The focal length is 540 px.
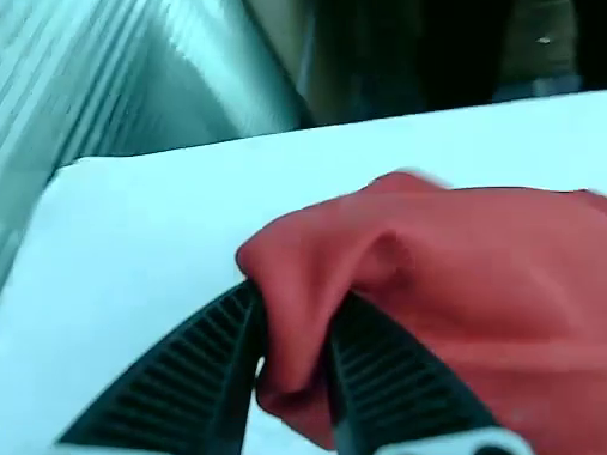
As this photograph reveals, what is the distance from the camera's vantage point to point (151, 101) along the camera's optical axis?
89.8 centimetres

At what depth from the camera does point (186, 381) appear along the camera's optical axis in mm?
97

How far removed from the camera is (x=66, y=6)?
76.7 centimetres

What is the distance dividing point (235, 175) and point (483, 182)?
0.242m

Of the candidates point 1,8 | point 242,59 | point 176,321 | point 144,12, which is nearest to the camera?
point 176,321

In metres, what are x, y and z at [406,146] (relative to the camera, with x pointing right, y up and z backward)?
(0.096, 0.075, -0.496)

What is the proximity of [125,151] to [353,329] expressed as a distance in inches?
31.28

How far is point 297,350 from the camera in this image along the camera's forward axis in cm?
11.9

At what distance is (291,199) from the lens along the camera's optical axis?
50.9cm

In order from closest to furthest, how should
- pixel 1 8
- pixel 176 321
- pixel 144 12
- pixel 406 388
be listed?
pixel 406 388, pixel 176 321, pixel 1 8, pixel 144 12

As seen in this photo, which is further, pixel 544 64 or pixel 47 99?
pixel 544 64

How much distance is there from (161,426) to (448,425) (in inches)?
1.76

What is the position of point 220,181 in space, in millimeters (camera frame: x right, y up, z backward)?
(-84, 47, -552)

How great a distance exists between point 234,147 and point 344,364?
487mm

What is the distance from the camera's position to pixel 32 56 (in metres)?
0.709

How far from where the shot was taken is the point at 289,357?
0.120 m

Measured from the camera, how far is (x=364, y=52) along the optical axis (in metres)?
1.803

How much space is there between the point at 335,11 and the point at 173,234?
4.661 feet

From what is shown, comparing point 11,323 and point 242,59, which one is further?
point 242,59

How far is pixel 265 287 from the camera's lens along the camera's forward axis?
0.125m

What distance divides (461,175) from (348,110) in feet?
4.301

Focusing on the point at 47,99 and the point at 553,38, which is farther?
the point at 553,38

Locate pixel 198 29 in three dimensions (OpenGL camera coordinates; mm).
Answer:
(-203, 382, -1040)
